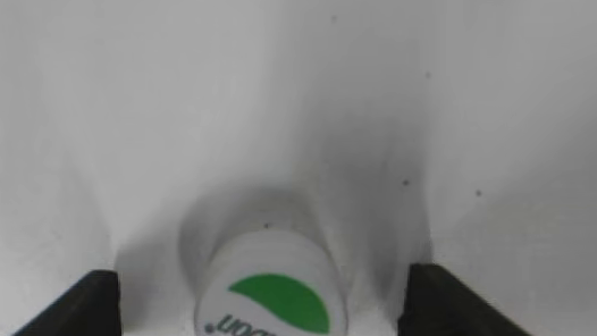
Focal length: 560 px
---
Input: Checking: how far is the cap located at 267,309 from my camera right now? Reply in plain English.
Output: The distance from the camera to the cap located at 267,309 comes out to 0.095 meters.
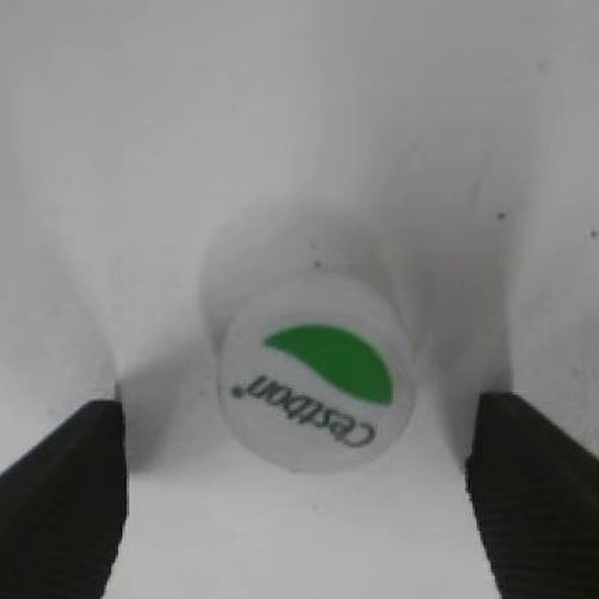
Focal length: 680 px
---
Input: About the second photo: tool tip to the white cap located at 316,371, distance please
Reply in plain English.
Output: The gap between the jaw tips and the white cap located at 316,371 is about 0.036 meters.
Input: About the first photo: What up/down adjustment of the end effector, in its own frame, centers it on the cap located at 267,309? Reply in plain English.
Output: Relative to where the jaws point in the wrist view, the cap located at 267,309 is 0.016 meters up.
